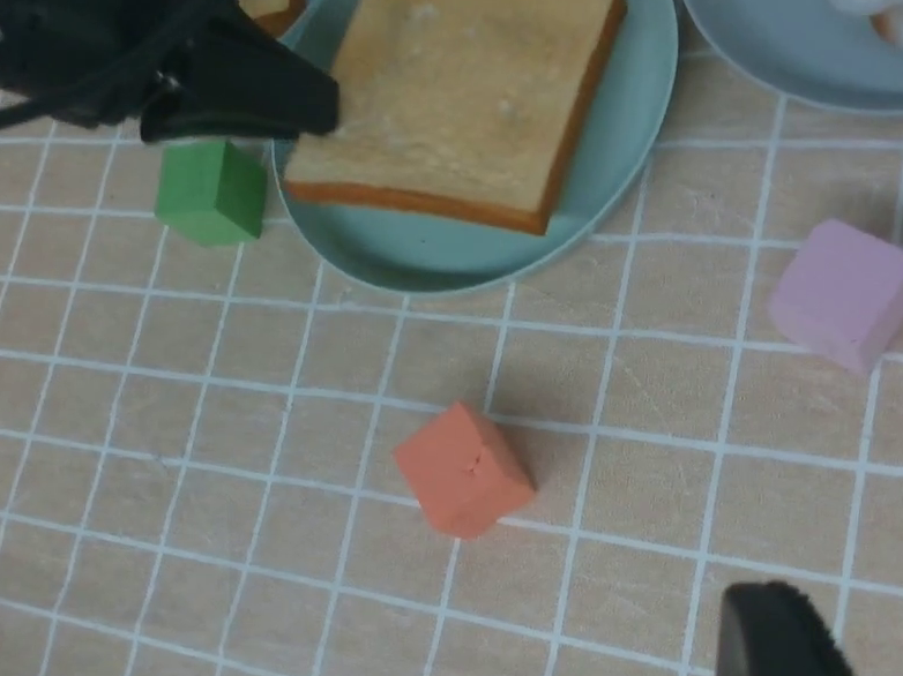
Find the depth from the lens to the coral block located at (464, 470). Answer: It's about 38.5 cm away.
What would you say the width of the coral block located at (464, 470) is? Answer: It's about 4.1 cm across.
